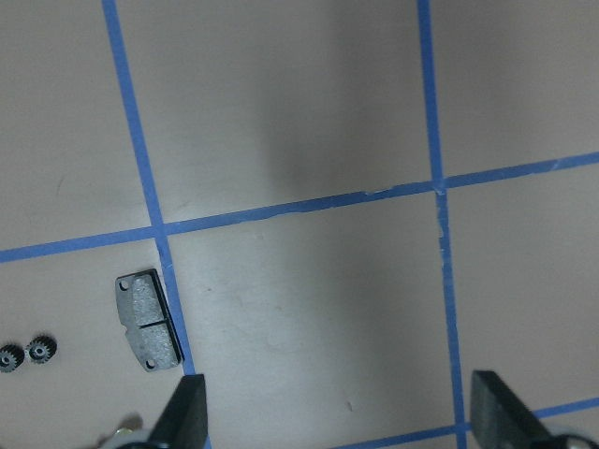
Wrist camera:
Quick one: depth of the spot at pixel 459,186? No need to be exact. 375 mm
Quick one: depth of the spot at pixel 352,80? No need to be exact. 353 mm
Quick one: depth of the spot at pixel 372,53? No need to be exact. 350 mm
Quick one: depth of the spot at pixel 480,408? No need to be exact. 137 mm
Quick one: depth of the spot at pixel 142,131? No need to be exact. 350 mm
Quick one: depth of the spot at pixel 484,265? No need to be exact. 389 mm
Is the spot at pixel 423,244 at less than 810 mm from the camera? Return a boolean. True
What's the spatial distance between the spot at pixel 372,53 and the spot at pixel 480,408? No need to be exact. 290 mm
